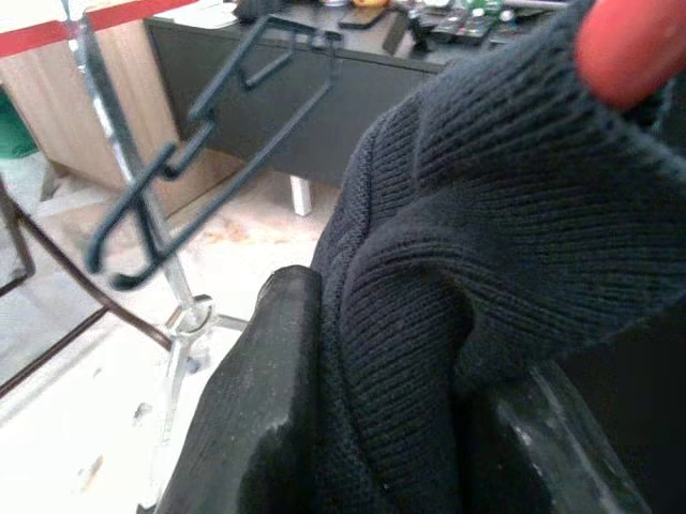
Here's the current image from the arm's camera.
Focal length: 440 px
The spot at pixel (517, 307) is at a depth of 2.1 inches.
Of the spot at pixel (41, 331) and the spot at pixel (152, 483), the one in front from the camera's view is the spot at pixel (152, 483).
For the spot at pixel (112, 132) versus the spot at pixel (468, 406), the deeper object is the spot at pixel (112, 132).
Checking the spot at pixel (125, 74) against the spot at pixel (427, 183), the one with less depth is the spot at pixel (427, 183).
